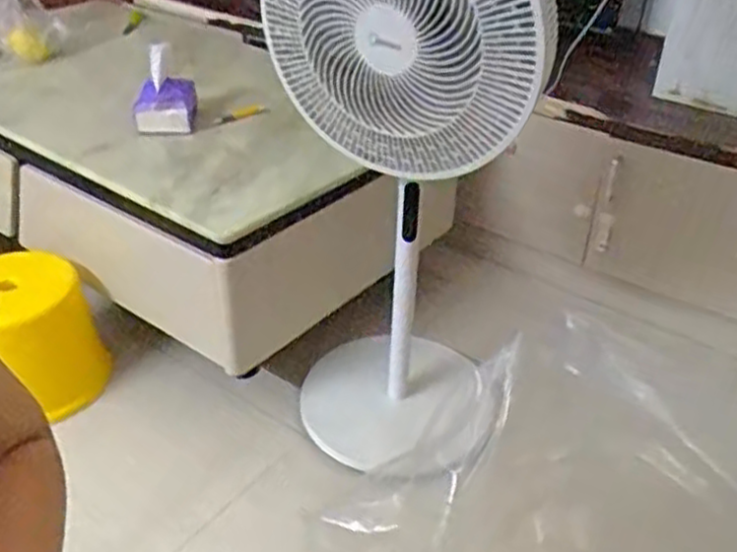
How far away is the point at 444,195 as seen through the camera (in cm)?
161.6

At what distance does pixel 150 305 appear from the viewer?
135.6 cm

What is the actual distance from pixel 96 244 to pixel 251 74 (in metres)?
0.51

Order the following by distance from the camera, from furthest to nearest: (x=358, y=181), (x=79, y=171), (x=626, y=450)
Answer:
1. (x=358, y=181)
2. (x=79, y=171)
3. (x=626, y=450)

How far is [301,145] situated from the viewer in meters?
1.47

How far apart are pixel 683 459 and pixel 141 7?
1.58 meters

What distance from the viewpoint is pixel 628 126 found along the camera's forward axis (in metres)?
1.43

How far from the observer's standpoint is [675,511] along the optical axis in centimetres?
76.7

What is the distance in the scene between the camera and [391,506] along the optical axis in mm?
824

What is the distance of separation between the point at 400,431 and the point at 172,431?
0.44m

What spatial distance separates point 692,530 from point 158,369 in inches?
41.74

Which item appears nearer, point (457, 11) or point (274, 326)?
point (457, 11)

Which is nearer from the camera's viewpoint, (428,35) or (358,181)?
(428,35)

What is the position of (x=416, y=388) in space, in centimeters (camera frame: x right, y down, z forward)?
(9.2, 21.8, 144.3)

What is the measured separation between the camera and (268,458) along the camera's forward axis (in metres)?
1.39

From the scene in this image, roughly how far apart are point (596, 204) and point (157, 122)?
3.063 feet

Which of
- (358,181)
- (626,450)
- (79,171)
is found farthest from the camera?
(358,181)

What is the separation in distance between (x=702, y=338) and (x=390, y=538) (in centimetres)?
106.4

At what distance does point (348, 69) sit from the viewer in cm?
94.2

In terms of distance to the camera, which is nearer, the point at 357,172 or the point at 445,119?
the point at 445,119

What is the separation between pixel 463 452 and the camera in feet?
2.65

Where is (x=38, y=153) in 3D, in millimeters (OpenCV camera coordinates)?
(-579, -216, 1315)

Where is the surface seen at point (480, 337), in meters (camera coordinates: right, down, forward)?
(0.286, 0.157, 1.913)
